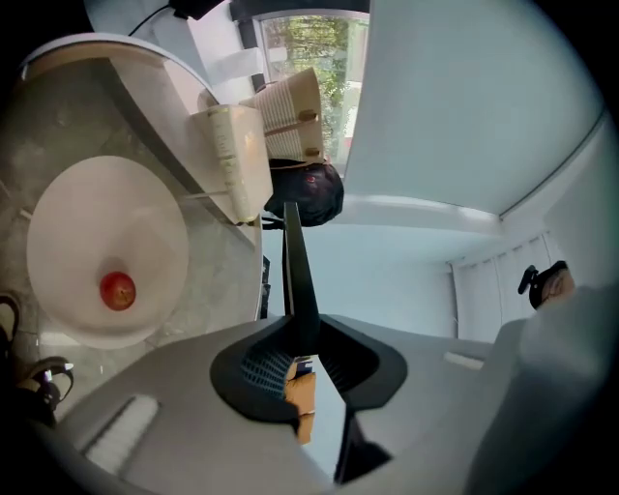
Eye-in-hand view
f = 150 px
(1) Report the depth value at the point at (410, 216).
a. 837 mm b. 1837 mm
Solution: a
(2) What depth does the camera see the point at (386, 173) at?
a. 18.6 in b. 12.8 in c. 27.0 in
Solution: c
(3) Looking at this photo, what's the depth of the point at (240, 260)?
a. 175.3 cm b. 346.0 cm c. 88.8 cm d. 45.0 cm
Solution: d
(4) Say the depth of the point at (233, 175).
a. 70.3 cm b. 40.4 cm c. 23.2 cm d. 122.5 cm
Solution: c
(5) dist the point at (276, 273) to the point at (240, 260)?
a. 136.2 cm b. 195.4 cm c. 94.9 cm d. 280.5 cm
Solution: a
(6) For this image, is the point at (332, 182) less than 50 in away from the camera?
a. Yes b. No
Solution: a
